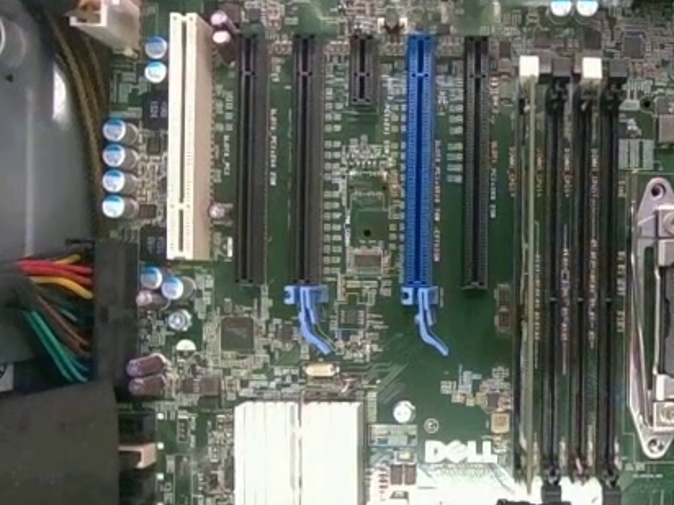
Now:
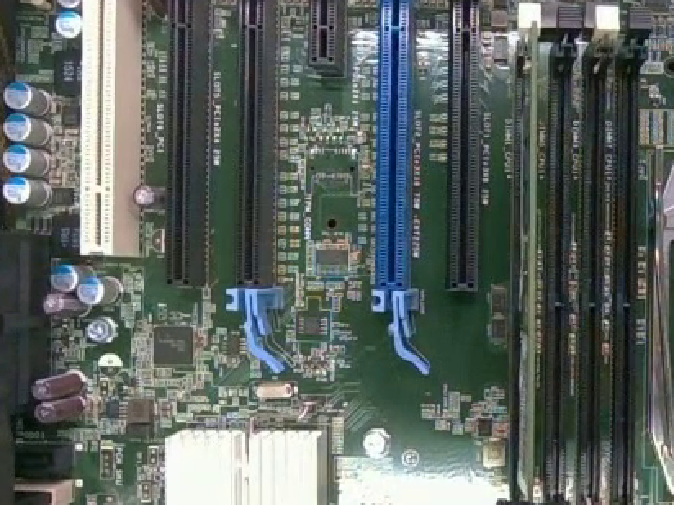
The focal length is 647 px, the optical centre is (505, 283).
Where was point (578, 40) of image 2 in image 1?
[568, 84]
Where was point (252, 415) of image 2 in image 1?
[302, 390]
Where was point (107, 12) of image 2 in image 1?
[188, 63]
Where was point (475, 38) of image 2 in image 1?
[485, 82]
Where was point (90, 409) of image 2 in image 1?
[170, 385]
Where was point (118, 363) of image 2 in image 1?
[192, 347]
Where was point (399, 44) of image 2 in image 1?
[423, 88]
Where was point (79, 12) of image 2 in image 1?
[165, 62]
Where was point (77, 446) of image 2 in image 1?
[159, 416]
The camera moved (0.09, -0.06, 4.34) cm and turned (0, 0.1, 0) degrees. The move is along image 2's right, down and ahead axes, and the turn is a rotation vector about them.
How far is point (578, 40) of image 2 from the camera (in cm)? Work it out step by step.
Match in image 1: (568, 84)
Lens distortion: small
Without the rotation = (568, 84) rotated by (0, -0.1, 0) degrees = (567, 84)
Shift in y = 84 - 40 = 44 px
Pixels from centre = 84 - 283 = -199 px
Depth = (focal length * move down - pixels from centre * move ahead) / shift = (647 * (-0.06) - (-199) * 4.34) / 44 = (-38.82 - (-863.66)) / 44 = 824.84 / 44 = 18.7 cm
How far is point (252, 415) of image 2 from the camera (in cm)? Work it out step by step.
Match in image 1: (302, 390)
Lens distortion: small
Without the rotation = (302, 390) rotated by (0, -0.1, 0) degrees = (301, 390)
Shift in x = 301 - 252 = 49 px
Pixels from centre = 301 - 505 = -204 px
Depth = (focal length * move right - pixels from centre * move ahead) / shift = (647 * 0.09 - (-204) * 4.34) / 49 = (58.23 - (-885.36)) / 49 = 943.59 / 49 = 19.3 cm
